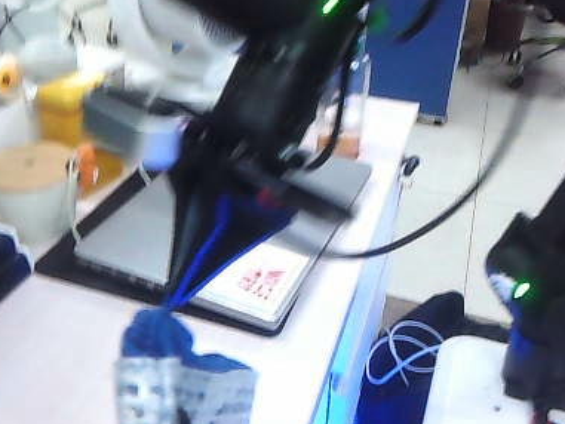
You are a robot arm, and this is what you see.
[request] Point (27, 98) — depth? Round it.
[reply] 30 in.
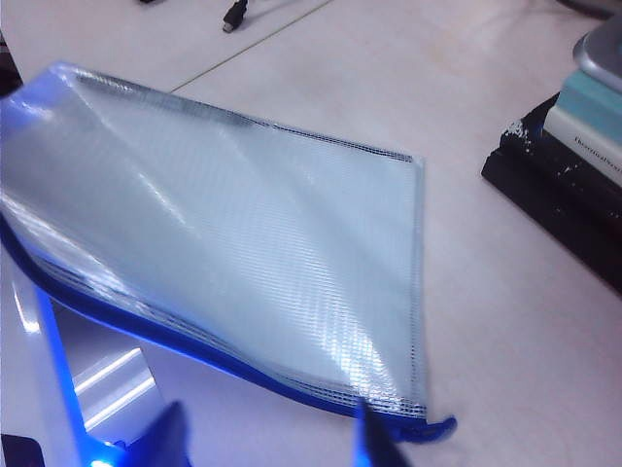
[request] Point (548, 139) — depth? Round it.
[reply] 13 in.
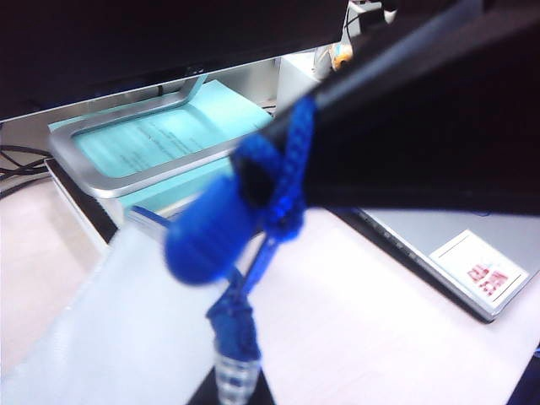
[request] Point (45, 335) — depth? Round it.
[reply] 14 in.
